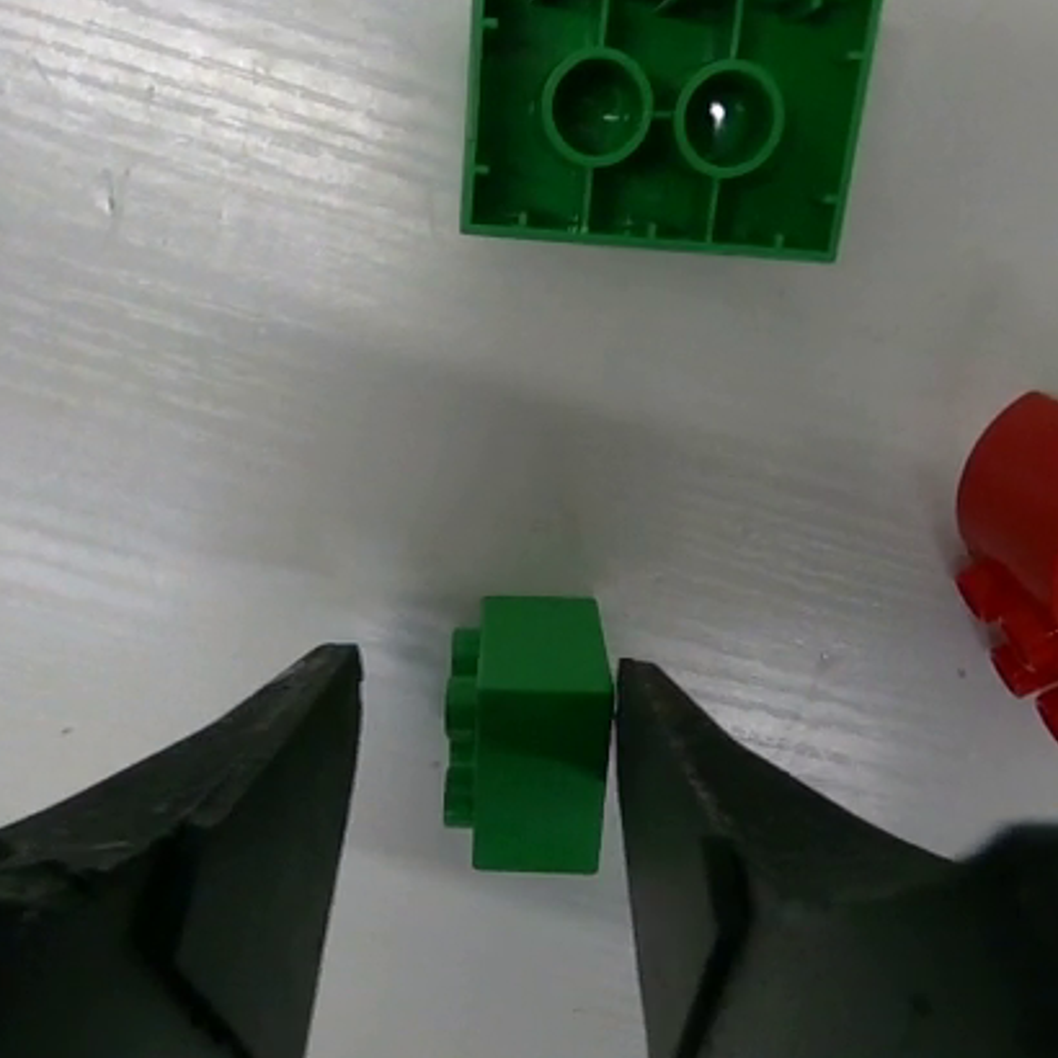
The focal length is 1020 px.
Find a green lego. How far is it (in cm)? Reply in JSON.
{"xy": [656, 104], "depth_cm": 12.5}
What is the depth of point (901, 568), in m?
0.167
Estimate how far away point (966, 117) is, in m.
0.141
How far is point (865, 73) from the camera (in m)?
0.118
